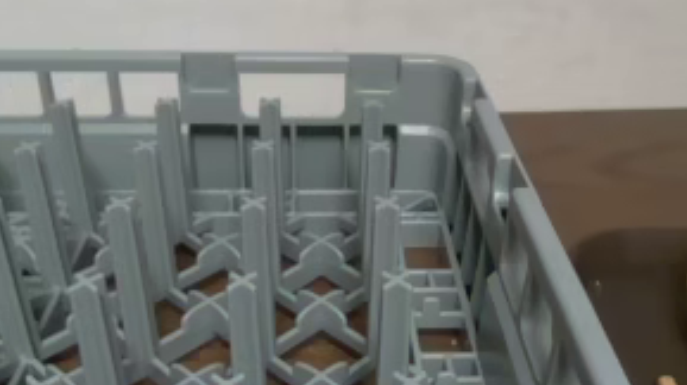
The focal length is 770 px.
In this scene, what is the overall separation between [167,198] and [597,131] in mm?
343

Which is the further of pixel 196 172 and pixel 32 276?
pixel 196 172

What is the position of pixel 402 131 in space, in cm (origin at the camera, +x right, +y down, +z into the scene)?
(3.5, -3.5, 46.2)

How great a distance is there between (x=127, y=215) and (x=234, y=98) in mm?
138

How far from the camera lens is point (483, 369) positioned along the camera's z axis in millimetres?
331

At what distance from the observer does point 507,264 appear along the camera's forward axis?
0.303 m

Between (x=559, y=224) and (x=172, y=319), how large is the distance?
244mm

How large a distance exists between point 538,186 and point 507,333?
9.51 inches

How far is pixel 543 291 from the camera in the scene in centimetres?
26.0

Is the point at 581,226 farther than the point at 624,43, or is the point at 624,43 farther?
the point at 624,43

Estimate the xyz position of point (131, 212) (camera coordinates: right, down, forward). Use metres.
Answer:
(-0.091, 0.009, 0.336)

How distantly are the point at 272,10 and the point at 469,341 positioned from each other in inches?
12.63

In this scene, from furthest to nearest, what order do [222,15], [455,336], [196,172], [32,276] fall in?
[222,15] → [196,172] → [32,276] → [455,336]

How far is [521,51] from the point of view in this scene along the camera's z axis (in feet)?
2.008

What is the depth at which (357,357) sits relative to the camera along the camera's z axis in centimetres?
35.7

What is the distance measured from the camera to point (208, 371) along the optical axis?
34.3cm

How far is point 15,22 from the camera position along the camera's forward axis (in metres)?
0.564

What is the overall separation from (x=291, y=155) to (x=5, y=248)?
191mm

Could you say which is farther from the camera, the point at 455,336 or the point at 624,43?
the point at 624,43

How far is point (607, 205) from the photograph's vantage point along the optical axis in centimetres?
49.9

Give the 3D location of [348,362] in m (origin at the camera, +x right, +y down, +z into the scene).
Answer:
(0.002, 0.079, 0.356)

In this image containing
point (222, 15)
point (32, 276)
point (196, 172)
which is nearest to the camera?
point (32, 276)

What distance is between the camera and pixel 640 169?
1.790 feet
